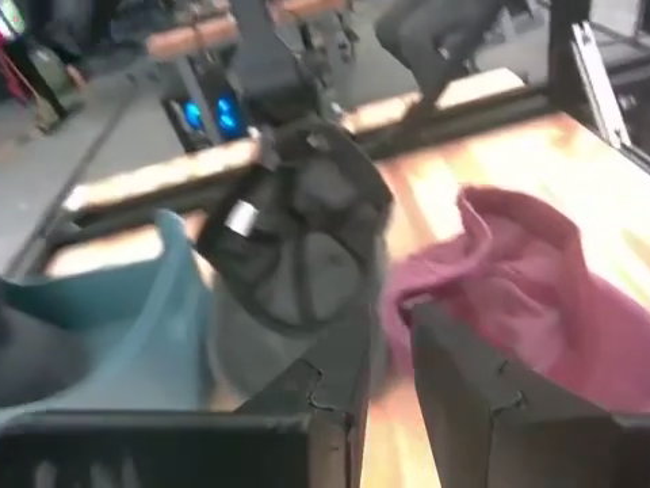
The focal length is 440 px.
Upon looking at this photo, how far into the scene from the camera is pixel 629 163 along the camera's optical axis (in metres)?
0.457

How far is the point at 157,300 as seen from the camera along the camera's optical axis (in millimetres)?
310

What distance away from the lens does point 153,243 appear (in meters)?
0.582

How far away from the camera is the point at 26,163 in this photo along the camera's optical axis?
3.507 meters

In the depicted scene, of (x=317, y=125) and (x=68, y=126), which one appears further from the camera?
(x=68, y=126)

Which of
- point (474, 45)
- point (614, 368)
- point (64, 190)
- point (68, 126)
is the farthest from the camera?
point (68, 126)

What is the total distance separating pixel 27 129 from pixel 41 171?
1184 mm

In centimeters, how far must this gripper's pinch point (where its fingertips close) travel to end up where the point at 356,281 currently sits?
31.6

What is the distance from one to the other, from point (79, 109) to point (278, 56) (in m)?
4.549

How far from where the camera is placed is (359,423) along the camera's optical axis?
7.1 centimetres

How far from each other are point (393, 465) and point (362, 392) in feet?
0.829

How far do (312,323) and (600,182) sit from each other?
33.6 cm

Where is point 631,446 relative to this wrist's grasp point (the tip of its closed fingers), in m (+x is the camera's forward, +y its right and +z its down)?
(-0.074, 0.008, -0.003)

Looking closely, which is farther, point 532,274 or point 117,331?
point 117,331

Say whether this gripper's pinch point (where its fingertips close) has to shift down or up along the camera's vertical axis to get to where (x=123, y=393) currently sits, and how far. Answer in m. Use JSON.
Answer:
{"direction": "down", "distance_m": 0.072}

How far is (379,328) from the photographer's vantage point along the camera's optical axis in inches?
13.20

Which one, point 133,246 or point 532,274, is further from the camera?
point 133,246

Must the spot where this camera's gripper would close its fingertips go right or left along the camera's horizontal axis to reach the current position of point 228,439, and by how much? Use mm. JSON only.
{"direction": "left", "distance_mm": 25}

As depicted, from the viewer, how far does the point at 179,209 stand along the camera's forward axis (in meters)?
0.619

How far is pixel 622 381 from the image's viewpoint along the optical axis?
0.902 feet

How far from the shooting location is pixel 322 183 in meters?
0.464

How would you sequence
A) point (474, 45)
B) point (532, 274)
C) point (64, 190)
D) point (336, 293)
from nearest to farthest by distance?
point (532, 274) → point (336, 293) → point (474, 45) → point (64, 190)

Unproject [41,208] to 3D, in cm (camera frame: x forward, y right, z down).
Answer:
(280.4, -175.0, -22.1)

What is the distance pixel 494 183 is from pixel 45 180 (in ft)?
11.135

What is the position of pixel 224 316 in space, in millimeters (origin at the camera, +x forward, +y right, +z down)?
(377, -85, 61)

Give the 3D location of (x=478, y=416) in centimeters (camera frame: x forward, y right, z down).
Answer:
(6.3, 2.3, 2.6)

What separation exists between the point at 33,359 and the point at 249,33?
1.182 feet
